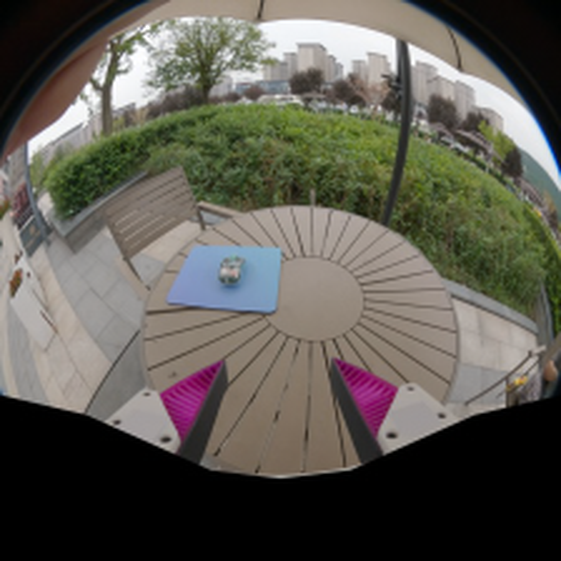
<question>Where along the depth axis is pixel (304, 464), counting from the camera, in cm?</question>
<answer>25.6 cm.</answer>
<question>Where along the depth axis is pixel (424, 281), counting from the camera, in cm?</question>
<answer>51.7 cm.</answer>
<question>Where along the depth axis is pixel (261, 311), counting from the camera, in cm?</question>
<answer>45.6 cm.</answer>
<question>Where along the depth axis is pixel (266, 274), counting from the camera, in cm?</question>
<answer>52.9 cm.</answer>
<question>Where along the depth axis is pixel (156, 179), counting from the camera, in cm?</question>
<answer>86.1 cm.</answer>
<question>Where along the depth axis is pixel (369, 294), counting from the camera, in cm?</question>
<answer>49.2 cm.</answer>
